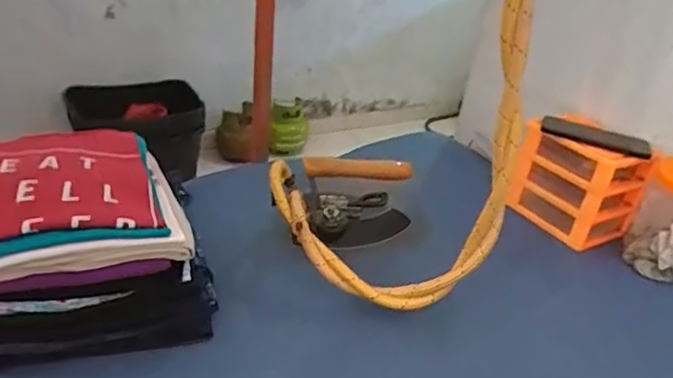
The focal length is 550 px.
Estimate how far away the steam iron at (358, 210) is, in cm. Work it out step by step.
Edges: (305, 171), (412, 171)
Physical span across the line of sight ~ 16.8 cm
Span in the image = 412 - 305 = 107 px
Distance from the camera = focal length * physical span / span in the image = 550 * 16.8 / 107 = 86.4 cm
